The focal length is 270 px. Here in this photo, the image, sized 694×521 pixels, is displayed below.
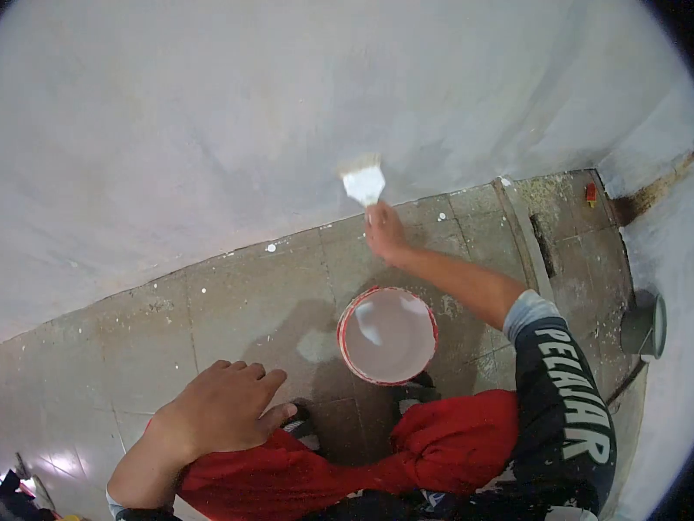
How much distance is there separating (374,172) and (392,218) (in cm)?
10.2

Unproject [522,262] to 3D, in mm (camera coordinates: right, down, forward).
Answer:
(548, 4, 698)

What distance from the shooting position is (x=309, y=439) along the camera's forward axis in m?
0.522

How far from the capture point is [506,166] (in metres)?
0.697

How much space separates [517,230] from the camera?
27.57 inches

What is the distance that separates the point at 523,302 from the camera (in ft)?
0.951

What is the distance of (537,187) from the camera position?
2.744 ft

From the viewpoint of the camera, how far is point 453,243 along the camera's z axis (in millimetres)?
707

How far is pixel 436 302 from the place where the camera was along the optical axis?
2.170 feet

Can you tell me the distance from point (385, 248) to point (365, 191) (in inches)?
4.75

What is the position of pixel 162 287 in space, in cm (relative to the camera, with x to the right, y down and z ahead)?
(-52.8, 7.7, 63.3)

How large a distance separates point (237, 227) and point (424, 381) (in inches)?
22.34

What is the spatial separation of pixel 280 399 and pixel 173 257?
1.429 ft

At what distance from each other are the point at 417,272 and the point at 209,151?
14.21 inches

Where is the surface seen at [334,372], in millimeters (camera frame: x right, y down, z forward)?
(-26, 269, 605)

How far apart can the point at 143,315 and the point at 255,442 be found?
64.2cm

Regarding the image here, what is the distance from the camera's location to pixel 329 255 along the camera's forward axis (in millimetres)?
683

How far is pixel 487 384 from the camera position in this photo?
1.980 feet
